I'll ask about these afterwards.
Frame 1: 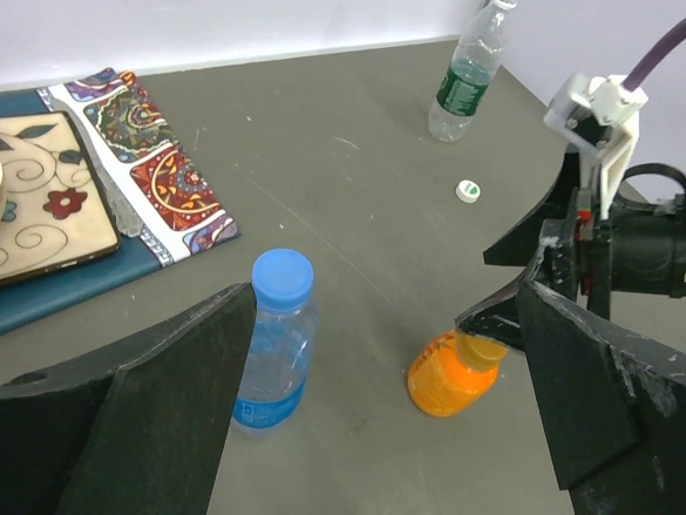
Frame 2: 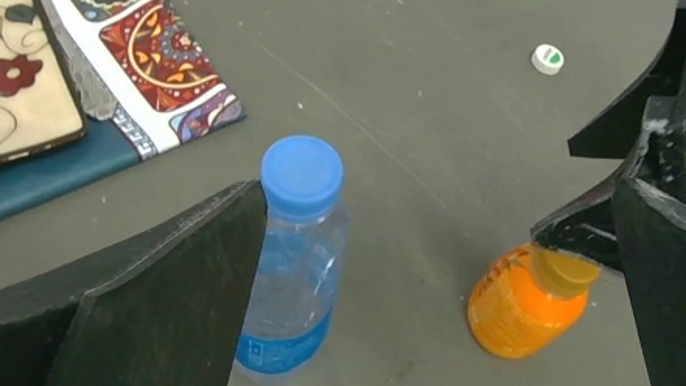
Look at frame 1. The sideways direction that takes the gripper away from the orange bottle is left.
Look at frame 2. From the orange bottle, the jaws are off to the left as seen in the photo.
